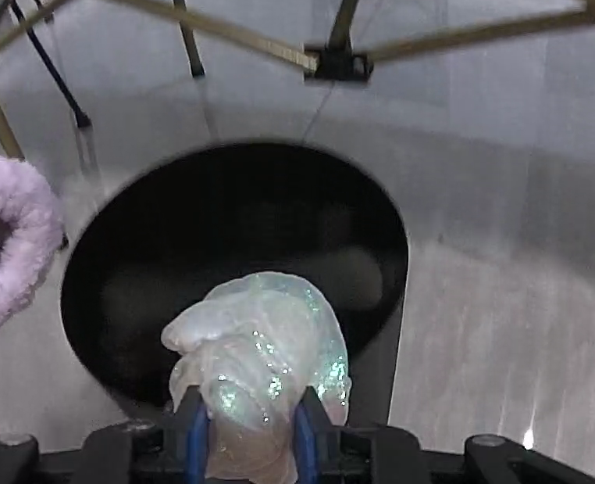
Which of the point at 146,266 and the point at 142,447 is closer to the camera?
the point at 142,447

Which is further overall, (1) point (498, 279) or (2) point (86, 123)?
(2) point (86, 123)

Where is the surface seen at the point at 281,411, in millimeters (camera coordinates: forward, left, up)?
(128, 3, -39)

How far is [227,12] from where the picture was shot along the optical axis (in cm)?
118.8

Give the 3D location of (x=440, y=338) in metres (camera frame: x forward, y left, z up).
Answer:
(0.607, -0.154, -0.103)

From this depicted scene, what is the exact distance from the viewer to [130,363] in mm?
427

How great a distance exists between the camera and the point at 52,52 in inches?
46.73

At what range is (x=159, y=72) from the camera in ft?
3.430

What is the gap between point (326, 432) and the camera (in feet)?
0.353

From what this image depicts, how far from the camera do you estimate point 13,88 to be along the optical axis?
43.65 inches

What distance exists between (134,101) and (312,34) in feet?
1.186

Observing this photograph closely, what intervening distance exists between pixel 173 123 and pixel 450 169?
44.7 cm

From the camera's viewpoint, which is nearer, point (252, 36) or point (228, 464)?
point (228, 464)

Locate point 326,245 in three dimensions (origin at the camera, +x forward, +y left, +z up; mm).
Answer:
(471, -24, -3)

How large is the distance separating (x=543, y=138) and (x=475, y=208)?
7.73 inches

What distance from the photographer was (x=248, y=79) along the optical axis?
986mm

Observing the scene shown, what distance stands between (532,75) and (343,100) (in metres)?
0.337

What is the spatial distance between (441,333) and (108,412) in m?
0.371

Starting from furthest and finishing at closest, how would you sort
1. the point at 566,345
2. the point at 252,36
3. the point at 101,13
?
the point at 101,13, the point at 566,345, the point at 252,36

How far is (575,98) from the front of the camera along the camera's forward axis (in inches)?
34.18

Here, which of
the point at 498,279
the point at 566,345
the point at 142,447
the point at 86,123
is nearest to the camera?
the point at 142,447

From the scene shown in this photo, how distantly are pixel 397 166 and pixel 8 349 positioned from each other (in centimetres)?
57.1

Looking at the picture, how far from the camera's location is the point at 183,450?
0.093m
